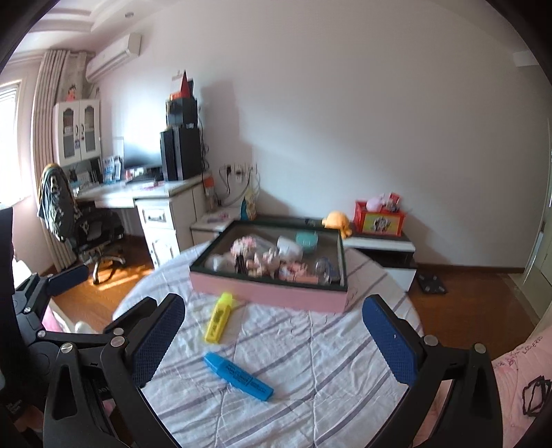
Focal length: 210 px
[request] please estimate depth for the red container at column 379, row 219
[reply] 126.3 cm
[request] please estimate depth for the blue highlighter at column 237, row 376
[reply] 22.1 cm
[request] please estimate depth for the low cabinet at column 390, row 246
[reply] 116.9 cm
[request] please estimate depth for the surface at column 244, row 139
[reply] 142.2 cm
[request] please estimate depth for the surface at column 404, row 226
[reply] 144.5 cm
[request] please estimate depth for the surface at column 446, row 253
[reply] 144.1 cm
